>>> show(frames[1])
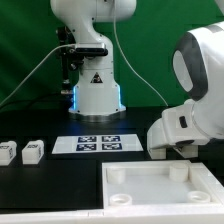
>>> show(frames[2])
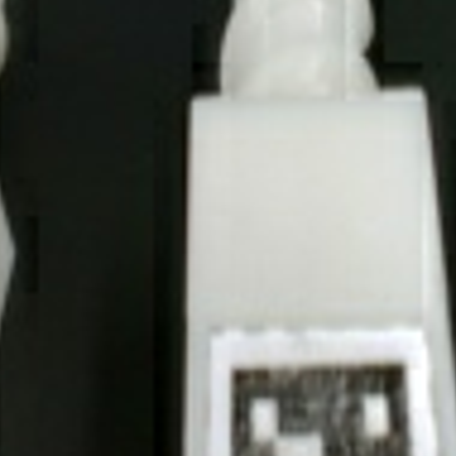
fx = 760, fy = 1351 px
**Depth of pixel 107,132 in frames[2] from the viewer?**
approx. 0.128 m

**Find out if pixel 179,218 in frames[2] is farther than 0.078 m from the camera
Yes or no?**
yes

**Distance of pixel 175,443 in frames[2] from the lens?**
approx. 0.110 m

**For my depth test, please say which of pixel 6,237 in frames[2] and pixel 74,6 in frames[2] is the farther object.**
pixel 74,6 in frames[2]

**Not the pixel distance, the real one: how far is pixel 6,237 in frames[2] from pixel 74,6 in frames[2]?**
approx. 0.032 m

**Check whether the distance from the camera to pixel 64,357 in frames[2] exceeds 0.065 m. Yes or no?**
yes

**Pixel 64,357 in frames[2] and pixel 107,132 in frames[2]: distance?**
approx. 0.024 m

